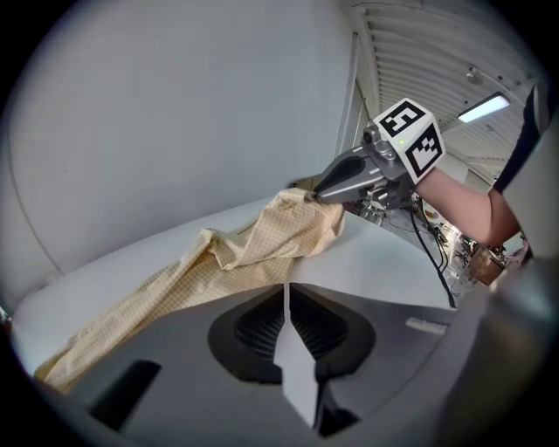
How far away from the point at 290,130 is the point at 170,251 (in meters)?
0.695

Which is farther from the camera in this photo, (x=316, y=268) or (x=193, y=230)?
(x=193, y=230)

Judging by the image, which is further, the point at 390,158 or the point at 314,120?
the point at 314,120

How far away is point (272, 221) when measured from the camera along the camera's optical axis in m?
0.193

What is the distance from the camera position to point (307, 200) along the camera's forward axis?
19.0 centimetres

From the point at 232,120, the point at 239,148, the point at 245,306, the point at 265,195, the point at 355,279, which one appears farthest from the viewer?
the point at 265,195

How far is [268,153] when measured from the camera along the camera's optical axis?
0.548 metres

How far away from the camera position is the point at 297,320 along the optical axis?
0.315 feet

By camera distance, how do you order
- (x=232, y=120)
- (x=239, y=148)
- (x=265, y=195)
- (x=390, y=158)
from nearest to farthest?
(x=390, y=158) < (x=232, y=120) < (x=239, y=148) < (x=265, y=195)

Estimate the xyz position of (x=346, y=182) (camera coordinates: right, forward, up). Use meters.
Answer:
(0.092, 0.174, 0.056)

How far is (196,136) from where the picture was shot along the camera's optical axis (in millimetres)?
294

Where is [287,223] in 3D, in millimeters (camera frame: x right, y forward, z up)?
(9, 196, -2)

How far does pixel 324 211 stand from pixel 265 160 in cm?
46.2

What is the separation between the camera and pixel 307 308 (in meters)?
0.084

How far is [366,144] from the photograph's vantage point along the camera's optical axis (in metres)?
0.164

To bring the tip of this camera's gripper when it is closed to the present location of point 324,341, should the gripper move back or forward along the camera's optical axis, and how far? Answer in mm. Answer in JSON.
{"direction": "back", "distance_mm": 44}

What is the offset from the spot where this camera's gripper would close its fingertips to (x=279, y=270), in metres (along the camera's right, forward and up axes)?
(-0.011, 0.088, -0.022)

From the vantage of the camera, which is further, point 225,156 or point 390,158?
point 225,156

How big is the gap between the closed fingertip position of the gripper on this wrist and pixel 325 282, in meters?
0.114

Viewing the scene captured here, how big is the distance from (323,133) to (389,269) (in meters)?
1.017

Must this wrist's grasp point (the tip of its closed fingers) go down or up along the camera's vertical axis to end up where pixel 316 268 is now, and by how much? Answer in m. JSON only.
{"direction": "down", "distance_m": 0.029}

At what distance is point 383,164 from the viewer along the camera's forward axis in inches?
5.68

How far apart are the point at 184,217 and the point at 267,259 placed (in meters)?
0.329

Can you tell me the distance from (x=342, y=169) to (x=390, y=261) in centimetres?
22.5

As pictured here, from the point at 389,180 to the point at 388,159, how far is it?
0.029 m

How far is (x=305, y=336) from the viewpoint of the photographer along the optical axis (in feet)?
0.283

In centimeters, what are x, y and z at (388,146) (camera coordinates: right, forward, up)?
(14.2, 13.4, 10.2)
